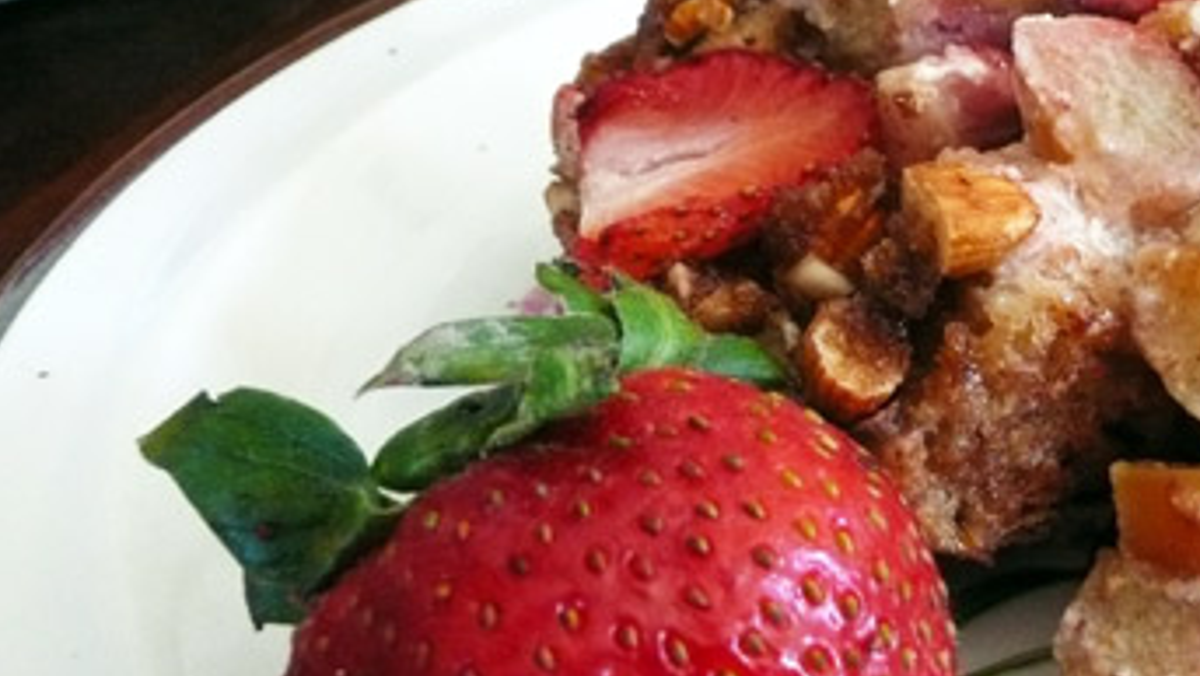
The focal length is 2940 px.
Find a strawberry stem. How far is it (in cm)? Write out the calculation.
Location: (355, 499)
Edge pixels: (201, 513), (739, 338)
Apparent size = sqrt((739 - 201)^2 + (513 - 338)^2) = 566 px
True size: about 3.6 cm
Distance from the camera = focal length * true size / apparent size = 2940 * 3.6 / 566 = 18.7 cm
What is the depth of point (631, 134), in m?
0.236
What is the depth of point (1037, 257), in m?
0.224
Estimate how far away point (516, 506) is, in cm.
17.9
